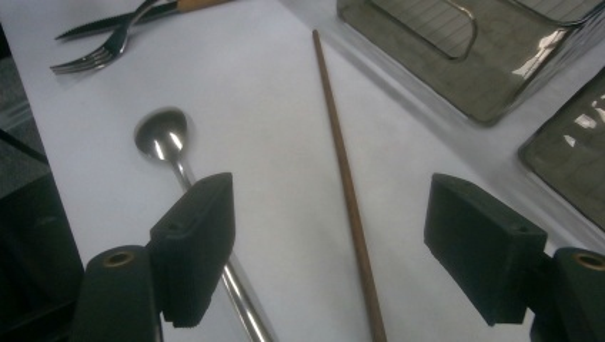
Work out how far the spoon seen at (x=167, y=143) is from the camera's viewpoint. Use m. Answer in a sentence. Along the camera's viewing axis, the spoon seen at (x=167, y=143) is 0.208 meters out.
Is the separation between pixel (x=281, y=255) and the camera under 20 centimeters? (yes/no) Yes
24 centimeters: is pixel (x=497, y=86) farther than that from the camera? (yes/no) No
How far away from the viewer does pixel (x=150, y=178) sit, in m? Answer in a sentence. Pixel (x=150, y=178) lies at roughly 0.199 meters from the camera.
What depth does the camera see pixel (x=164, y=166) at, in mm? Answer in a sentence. The distance from the camera to pixel (x=164, y=166) is 203 millimeters.
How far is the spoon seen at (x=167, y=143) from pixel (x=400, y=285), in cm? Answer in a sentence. Measured in 3D, the distance from the spoon seen at (x=167, y=143) to pixel (x=400, y=285) is 16.8 centimeters.
